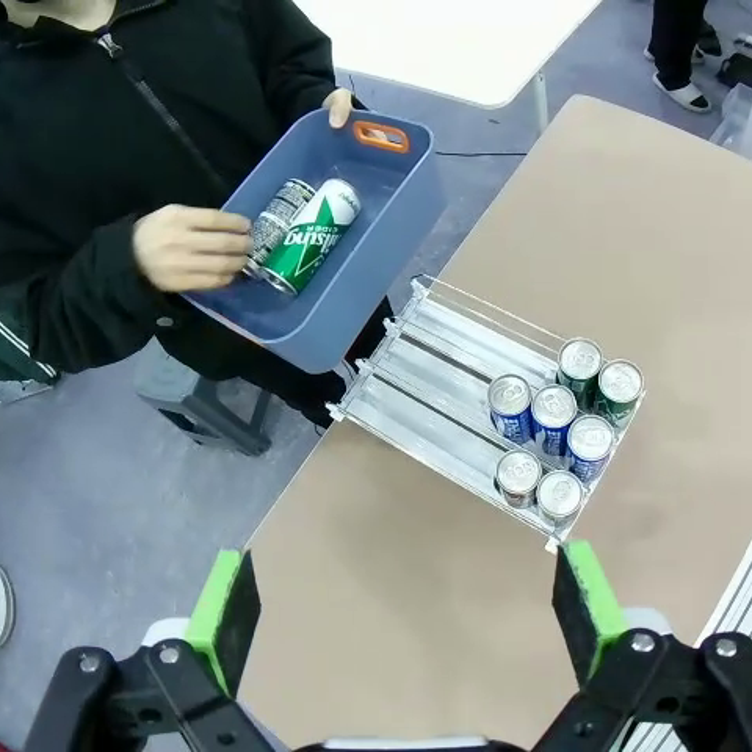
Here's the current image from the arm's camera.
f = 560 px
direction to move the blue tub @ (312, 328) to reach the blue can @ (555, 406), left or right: right
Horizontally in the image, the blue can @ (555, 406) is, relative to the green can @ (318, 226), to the right.
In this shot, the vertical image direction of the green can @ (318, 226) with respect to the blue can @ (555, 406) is up.
